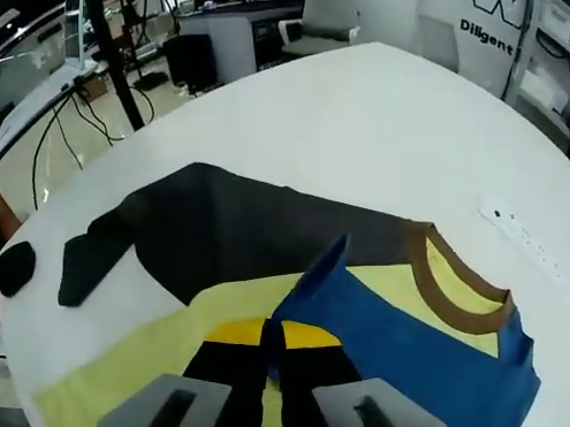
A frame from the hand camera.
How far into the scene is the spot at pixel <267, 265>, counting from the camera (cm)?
19.0 centimeters
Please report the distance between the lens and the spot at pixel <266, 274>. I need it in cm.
18.5 centimeters
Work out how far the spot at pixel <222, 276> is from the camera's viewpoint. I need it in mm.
183 millimeters
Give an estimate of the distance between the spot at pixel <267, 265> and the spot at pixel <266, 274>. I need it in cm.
0.8 centimeters
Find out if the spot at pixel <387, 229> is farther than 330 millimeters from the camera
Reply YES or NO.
NO
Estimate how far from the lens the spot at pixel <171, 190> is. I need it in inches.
9.1 inches
